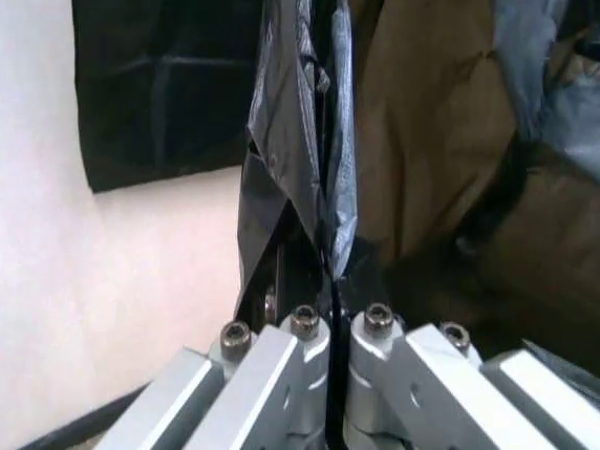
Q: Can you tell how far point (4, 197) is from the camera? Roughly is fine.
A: around 37 cm
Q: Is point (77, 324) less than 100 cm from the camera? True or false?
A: true
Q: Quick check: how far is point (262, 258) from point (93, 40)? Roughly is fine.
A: around 30 cm
